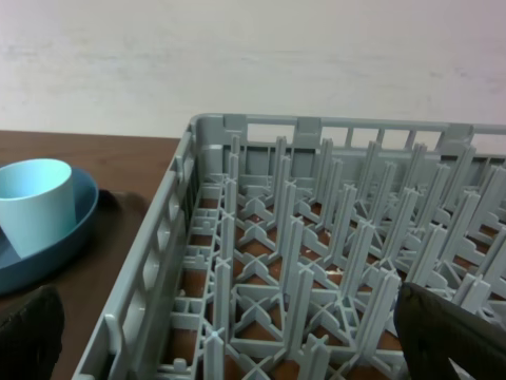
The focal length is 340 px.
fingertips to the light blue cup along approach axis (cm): 17.9
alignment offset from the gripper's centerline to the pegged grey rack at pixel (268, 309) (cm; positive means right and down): 3.8, 13.9
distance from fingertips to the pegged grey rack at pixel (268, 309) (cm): 20.5
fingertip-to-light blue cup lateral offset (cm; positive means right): -16.6
